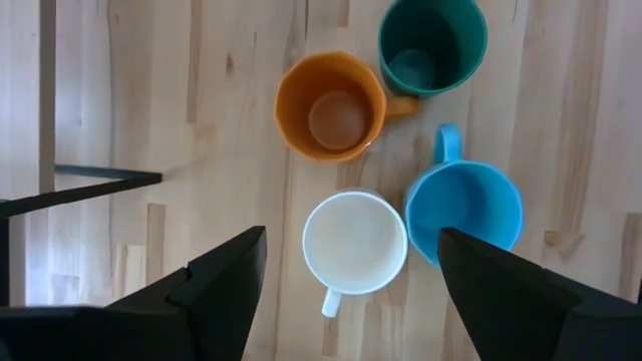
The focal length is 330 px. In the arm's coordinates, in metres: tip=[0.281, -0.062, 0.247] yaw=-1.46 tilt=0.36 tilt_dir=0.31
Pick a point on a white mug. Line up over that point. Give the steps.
White mug: pixel (355, 237)
Going straight down, the gripper lands at: (351, 206)
Offset right in the image: about 0.003 m
Offset up in the image: about -0.029 m
Image right, in the arm's axes = (cos(yaw), sin(yaw)) = (cos(-1.46), sin(-1.46)) = (0.111, -0.994)
Image up, in the arm's axes = (-sin(yaw), cos(yaw)) = (0.994, 0.111)
Move = offset right * image right + offset up * image up = 0.003 * (0.111, -0.994) + (-0.029) * (0.994, 0.111) = (-0.028, -0.006) m
New position = tip + move = (0.281, -0.062) + (-0.028, -0.006) = (0.253, -0.068) m
Distance to move = sqrt((-0.028)^2 + (-0.006)^2) = 0.029 m
Lined up to begin with (within 0.02 m)? 0.029 >= 0.02, so no
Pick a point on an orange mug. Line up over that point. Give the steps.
Orange mug: pixel (333, 106)
Going straight down, the gripper lands at: (351, 206)
Offset right in the image: about -0.018 m
Offset up in the image: about 0.101 m
Image right, in the arm's axes = (cos(yaw), sin(yaw)) = (cos(-1.46), sin(-1.46)) = (0.111, -0.994)
Image up, in the arm's axes = (-sin(yaw), cos(yaw)) = (0.994, 0.111)
Move = offset right * image right + offset up * image up = -0.018 * (0.111, -0.994) + 0.101 * (0.994, 0.111) = (0.098, 0.029) m
New position = tip + move = (0.281, -0.062) + (0.098, 0.029) = (0.379, -0.033) m
Distance to move = sqrt(0.098^2 + 0.029^2) = 0.102 m
Lined up to begin with (within 0.02 m)? 0.102 >= 0.02, so no
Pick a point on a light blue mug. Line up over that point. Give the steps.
Light blue mug: pixel (462, 196)
Going straight down, the gripper lands at: (351, 206)
Offset right in the image: about 0.115 m
Offset up in the image: about 0.005 m
Image right, in the arm's axes = (cos(yaw), sin(yaw)) = (cos(-1.46), sin(-1.46)) = (0.111, -0.994)
Image up, in the arm's axes = (-sin(yaw), cos(yaw)) = (0.994, 0.111)
Move = offset right * image right + offset up * image up = 0.115 * (0.111, -0.994) + 0.005 * (0.994, 0.111) = (0.018, -0.114) m
New position = tip + move = (0.281, -0.062) + (0.018, -0.114) = (0.299, -0.176) m
Distance to move = sqrt(0.018^2 + (-0.114)^2) = 0.115 m
Lined up to begin with (within 0.02 m)? 0.115 >= 0.02, so no
